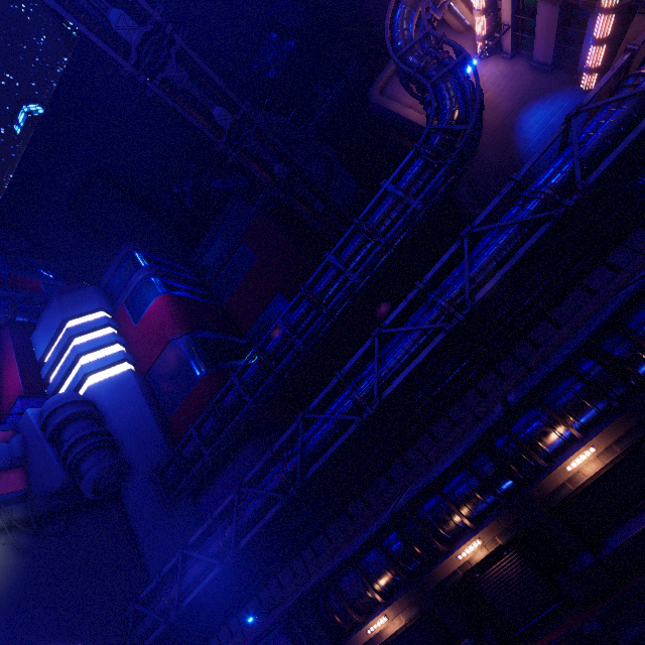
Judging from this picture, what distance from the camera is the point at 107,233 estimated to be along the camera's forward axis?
5691cm

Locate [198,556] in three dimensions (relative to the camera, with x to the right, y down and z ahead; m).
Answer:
(-6.11, 11.50, 15.83)

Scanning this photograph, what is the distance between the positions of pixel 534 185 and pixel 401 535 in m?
14.8

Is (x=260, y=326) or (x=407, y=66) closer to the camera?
(x=407, y=66)

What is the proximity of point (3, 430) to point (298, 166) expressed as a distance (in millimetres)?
28311

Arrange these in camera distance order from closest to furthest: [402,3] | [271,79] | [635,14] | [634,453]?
[634,453], [635,14], [402,3], [271,79]

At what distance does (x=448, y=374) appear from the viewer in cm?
1310

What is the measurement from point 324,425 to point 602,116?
1556cm

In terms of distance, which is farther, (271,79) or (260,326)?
(271,79)

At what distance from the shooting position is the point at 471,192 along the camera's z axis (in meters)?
22.1

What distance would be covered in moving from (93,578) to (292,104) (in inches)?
2446

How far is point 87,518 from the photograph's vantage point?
20797 millimetres

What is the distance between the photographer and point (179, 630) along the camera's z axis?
1781cm

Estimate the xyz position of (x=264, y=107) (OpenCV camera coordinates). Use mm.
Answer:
(-9580, -35569, 53312)

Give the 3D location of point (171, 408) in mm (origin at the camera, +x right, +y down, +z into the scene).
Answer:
(-12687, 7256, 27156)

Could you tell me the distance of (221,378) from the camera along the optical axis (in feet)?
84.9

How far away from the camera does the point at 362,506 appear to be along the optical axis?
1388 centimetres

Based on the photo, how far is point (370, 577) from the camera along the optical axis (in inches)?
529

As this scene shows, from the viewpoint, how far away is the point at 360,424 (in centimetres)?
1325

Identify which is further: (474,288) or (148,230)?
(148,230)

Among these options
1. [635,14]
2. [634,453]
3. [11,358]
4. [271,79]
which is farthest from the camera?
[271,79]

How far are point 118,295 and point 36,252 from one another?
38.0 metres

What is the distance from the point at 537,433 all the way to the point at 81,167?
69725 millimetres
